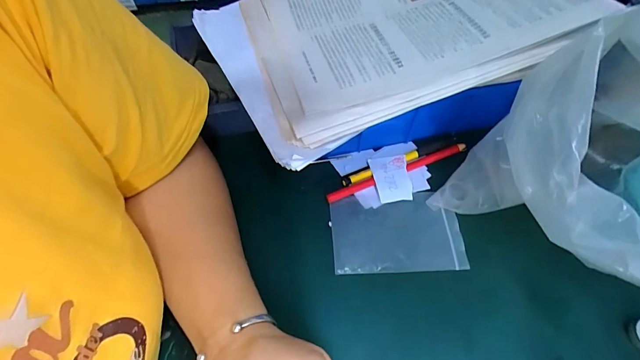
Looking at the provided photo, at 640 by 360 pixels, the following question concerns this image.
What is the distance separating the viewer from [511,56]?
10.15 inches

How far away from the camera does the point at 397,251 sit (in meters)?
0.311

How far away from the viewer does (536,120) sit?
9.04 inches

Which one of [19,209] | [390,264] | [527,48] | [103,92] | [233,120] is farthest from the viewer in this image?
[233,120]

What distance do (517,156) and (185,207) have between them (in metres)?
0.253

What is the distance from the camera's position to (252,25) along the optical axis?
1.166 feet

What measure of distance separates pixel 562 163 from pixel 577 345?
0.179 meters

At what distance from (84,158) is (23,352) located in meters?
0.093

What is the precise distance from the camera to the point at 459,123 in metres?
0.353

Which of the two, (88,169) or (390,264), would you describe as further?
(390,264)

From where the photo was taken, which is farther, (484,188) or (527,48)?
(484,188)

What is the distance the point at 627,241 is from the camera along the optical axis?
20.8 cm

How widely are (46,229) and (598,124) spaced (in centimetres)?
42.1

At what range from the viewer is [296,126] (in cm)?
25.5

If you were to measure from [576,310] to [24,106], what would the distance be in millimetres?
399

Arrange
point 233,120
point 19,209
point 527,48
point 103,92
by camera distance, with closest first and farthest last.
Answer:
1. point 19,209
2. point 103,92
3. point 527,48
4. point 233,120

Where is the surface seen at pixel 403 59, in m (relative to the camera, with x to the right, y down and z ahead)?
(0.071, -0.103, 0.282)

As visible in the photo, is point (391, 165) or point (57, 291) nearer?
point (57, 291)

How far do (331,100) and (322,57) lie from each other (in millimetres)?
64

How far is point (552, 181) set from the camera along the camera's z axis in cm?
19.8

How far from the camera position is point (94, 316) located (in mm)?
180

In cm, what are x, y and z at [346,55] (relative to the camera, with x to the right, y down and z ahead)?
(2.4, -11.4, 30.1)

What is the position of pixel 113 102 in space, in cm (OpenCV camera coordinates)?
(-11.5, -4.3, 18.3)
